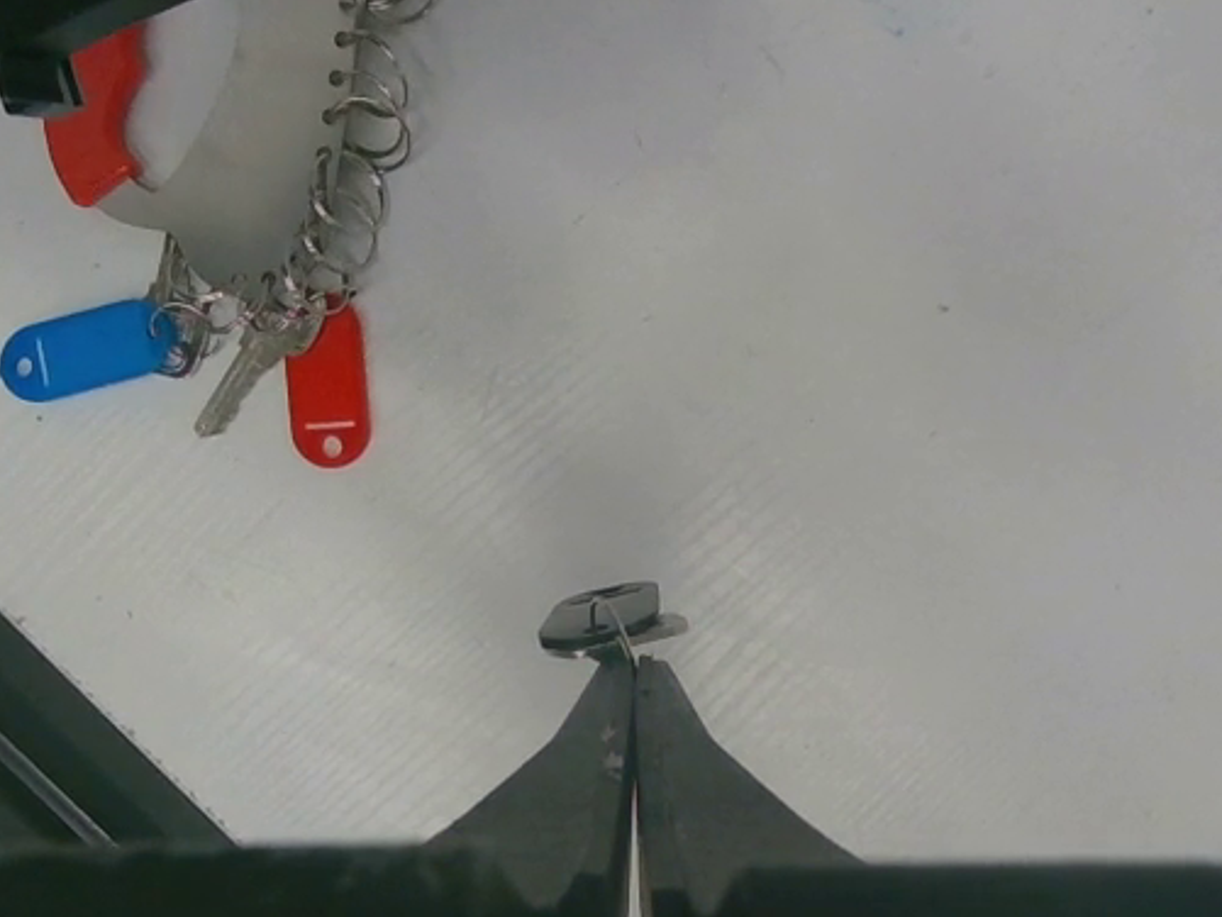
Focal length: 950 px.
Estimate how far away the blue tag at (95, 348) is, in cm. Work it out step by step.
Real size: about 4.9 cm
Opposite edges: (1, 374), (173, 327)
Size in the image = sqrt((173 - 1)^2 + (374 - 327)^2) = 178 px
Depth = focal length * real size / size in the image = 950 * 4.9 / 178 = 26.2 cm
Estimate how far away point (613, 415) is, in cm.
27.2
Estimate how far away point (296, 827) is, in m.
0.280
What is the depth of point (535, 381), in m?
0.270
